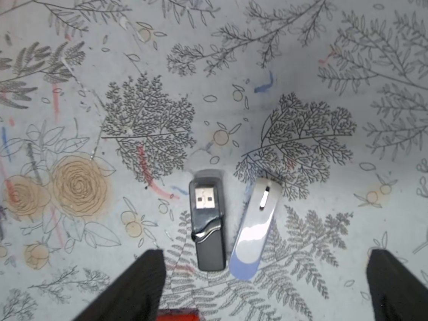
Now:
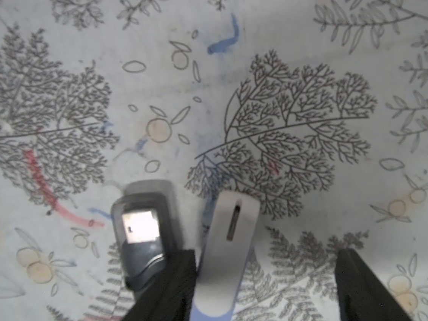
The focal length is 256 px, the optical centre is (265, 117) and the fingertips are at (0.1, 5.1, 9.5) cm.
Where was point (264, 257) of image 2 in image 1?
[282, 227]
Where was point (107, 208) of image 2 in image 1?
[184, 186]
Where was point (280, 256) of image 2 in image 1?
[293, 227]
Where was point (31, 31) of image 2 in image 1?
[153, 76]
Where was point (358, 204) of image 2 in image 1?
[345, 192]
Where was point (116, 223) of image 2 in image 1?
[190, 194]
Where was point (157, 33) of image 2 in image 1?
[225, 80]
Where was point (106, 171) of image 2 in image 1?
[185, 161]
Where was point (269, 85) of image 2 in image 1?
[290, 113]
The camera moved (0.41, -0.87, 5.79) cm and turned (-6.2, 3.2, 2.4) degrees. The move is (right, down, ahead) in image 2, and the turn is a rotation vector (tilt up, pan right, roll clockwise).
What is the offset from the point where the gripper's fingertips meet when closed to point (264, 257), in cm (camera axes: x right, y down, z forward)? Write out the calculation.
Match in image 1: (282, 227)
Lens distortion: small
With the camera's turn undone = (282, 227) rotated by (6.2, -3.2, -2.4) degrees = (271, 195)
Parallax in y = 195 - 257 = -62 px
Pixels from centre = 195 - 117 = 78 px
Depth = (focal length * move down - pixels from centre * move ahead) / parallax = (256 * (-0.87) - 78 * 5.79) / (-62) = (-222.72 - 451.62) / (-62) = -674.34 / (-62) = 10.9 cm
Right of the camera: about -0.1 cm
Down from the camera: about 5.6 cm
From the fingertips = (right, down, depth) - fingertips = (-0.1, 5.6, 10.9) - (0.1, 5.1, 9.5) = (-0.2, 0.5, 1.4) cm
Between the fingers? maybe
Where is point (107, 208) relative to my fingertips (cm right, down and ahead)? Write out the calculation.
Match in image 1: (184, 186)
Lens distortion: small
With the camera's turn undone = (184, 186) rotated by (6.2, -3.2, -2.4) degrees = (173, 162)
Parallax in x = 173 - 107 = 66 px
Pixels from centre = 173 - 265 = -92 px
Depth = (focal length * move right - pixels from centre * move ahead) / parallax = (256 * 0.41 - (-92) * 5.79) / 66 = (104.96 - (-532.68)) / 66 = 637.64 / 66 = 9.7 cm
Right of the camera: about -6.0 cm
Down from the camera: about 3.2 cm
From the fingertips = (right, down, depth) - fingertips = (-6.0, 3.2, 9.7) - (0.1, 5.1, 9.5) = (-6.1, -1.9, 0.2) cm
Between the fingers? no
